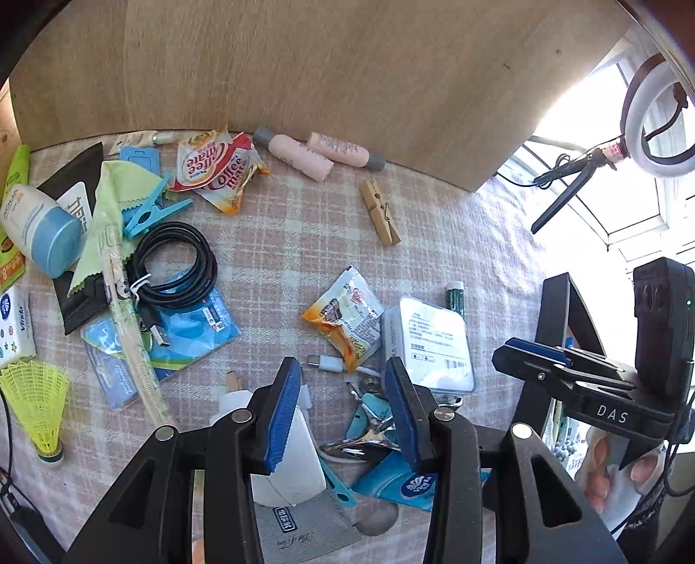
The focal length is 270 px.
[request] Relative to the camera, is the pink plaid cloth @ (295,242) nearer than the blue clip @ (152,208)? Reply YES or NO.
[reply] NO
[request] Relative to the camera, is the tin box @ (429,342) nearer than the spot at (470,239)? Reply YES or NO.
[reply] YES
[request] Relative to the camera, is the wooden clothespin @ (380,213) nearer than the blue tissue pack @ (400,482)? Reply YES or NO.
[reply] NO
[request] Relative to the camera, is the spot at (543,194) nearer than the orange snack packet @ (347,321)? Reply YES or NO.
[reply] NO
